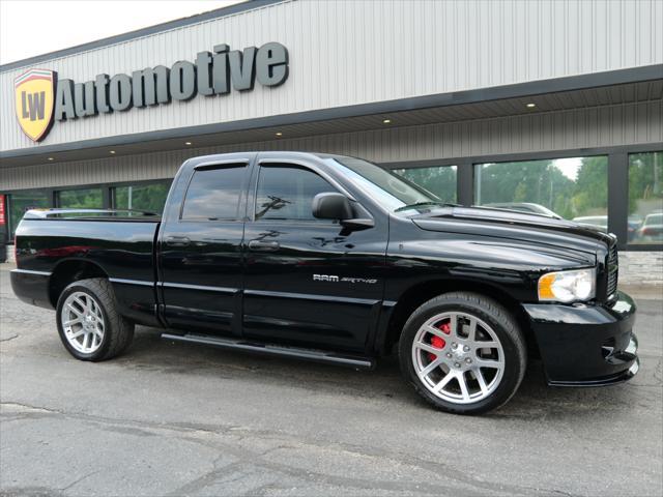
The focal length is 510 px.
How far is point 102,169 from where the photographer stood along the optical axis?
16.4 metres

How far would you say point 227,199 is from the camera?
4379mm

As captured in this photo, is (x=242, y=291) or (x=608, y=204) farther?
(x=608, y=204)

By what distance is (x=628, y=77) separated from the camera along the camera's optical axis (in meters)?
7.86

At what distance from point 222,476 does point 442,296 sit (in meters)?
1.81

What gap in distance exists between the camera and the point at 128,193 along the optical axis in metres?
16.0

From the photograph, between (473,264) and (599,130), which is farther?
(599,130)

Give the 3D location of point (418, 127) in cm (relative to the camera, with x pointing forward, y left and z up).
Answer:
(1120, -189, 264)

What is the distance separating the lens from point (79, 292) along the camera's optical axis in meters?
4.98

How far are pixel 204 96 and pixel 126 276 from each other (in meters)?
8.49

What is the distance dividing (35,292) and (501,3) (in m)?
8.49

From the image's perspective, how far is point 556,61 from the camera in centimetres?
858

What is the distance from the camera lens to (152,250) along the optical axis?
14.9ft

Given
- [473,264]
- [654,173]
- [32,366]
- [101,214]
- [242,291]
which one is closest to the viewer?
[473,264]

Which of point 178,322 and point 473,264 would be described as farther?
point 178,322

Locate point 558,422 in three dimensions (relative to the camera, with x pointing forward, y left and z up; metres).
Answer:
(3.40, -1.51, -1.16)

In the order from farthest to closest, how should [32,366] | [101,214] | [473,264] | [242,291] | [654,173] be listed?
[654,173] → [101,214] → [32,366] → [242,291] → [473,264]

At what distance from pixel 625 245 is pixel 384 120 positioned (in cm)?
524

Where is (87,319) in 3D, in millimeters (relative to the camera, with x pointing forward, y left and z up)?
(4973, 2371, -690)

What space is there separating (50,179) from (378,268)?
17440 mm

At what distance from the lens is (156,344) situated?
561 cm

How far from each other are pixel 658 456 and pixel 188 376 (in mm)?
3504

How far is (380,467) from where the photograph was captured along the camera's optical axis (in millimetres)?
2836
